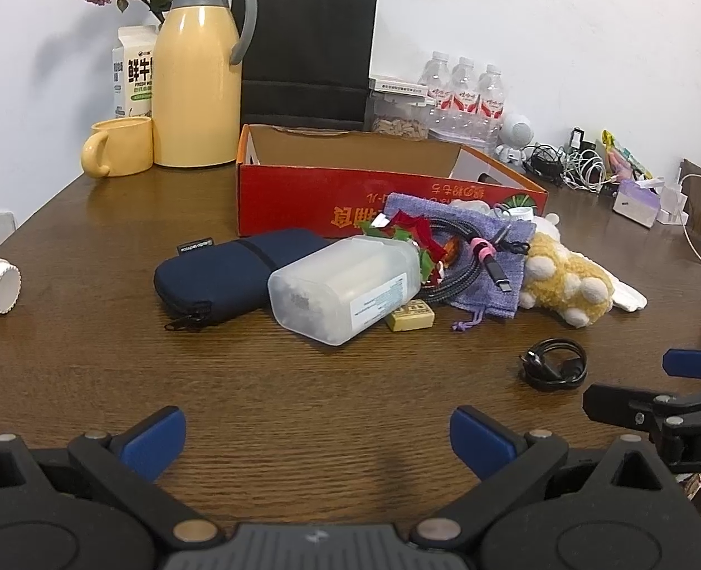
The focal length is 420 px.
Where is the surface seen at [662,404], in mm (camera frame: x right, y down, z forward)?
(129, 46, 129)

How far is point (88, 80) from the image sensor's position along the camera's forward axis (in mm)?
666

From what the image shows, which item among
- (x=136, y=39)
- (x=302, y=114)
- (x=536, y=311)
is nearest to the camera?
(x=536, y=311)

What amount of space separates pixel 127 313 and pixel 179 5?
48.1 centimetres

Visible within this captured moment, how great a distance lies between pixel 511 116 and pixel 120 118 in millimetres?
776

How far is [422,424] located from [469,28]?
0.856 m

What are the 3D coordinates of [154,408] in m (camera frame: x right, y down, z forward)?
(-0.103, 0.065, 0.195)

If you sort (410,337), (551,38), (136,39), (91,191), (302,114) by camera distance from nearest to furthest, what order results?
(410,337) → (91,191) → (136,39) → (302,114) → (551,38)

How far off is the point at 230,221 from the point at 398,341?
23.3 cm

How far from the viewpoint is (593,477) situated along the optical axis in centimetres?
7.0

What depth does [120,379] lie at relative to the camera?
0.208 metres

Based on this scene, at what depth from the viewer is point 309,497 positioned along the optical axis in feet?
0.547

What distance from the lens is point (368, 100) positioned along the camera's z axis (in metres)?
0.723

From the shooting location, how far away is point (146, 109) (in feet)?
1.907

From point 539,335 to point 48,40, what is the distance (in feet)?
3.297

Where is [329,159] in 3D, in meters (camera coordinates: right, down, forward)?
(-0.028, -0.181, 0.580)

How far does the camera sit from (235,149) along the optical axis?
606 mm

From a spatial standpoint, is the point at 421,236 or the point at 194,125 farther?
the point at 194,125

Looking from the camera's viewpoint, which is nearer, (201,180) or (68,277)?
(68,277)

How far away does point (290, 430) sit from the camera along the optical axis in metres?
0.199

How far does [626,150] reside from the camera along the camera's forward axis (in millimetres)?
913

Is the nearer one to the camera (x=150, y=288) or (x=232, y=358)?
(x=232, y=358)

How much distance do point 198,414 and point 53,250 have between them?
0.265 m
